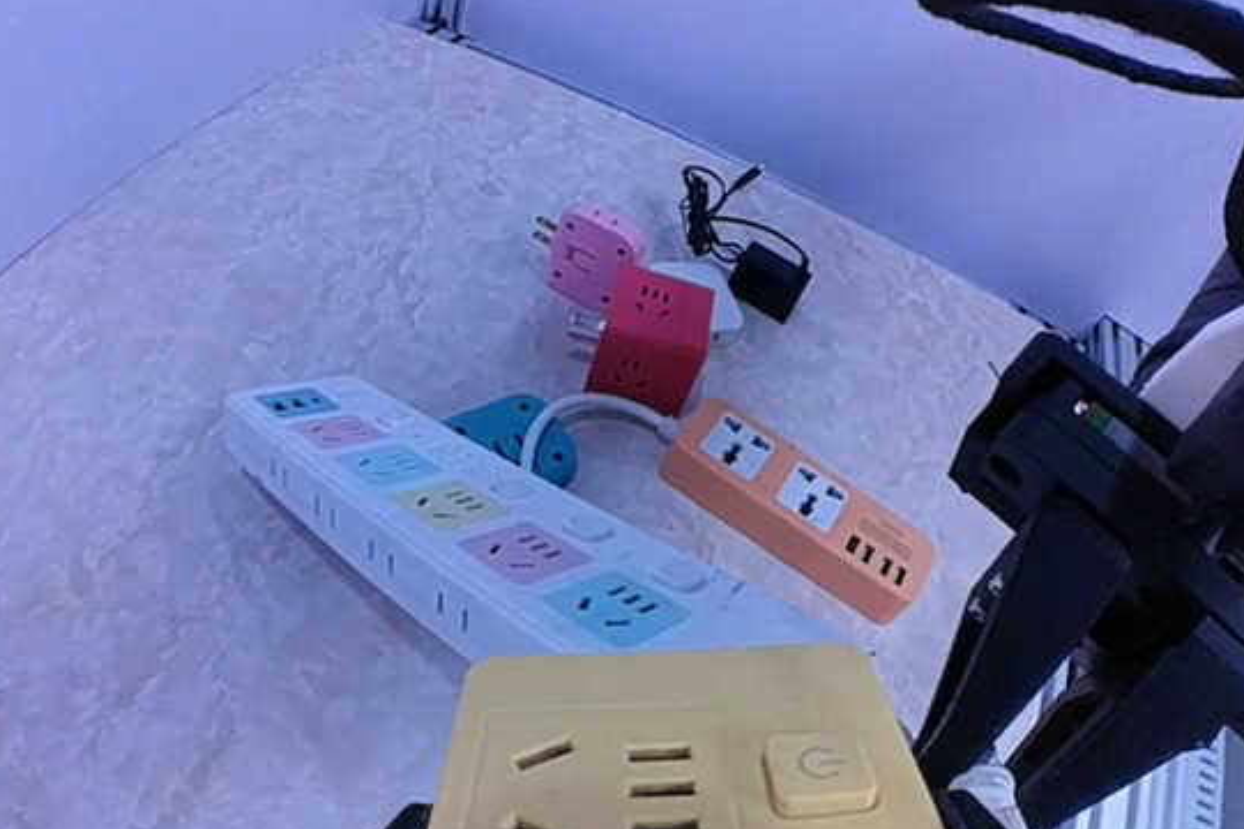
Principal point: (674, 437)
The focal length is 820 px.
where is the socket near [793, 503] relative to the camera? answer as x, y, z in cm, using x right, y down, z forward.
(6.4, 3.5, 43.4)
